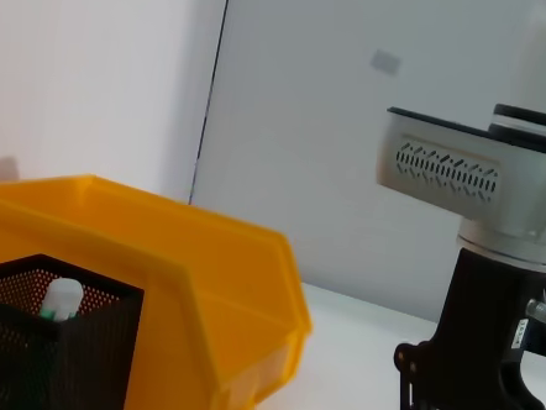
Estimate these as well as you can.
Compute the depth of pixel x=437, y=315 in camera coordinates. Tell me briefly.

Pixel x=437, y=315 lies at roughly 82.0 cm from the camera.

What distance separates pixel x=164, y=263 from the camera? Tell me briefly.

The depth of pixel x=164, y=263 is 41.4 cm.

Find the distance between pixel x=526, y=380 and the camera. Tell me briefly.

In camera coordinates, pixel x=526, y=380 has a depth of 68.1 cm.

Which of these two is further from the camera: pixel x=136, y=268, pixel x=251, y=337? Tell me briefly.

Of pixel x=136, y=268 and pixel x=251, y=337, the camera is farther from pixel x=251, y=337.

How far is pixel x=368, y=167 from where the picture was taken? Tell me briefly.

The distance between the lens and pixel x=368, y=167 is 81.8 cm.

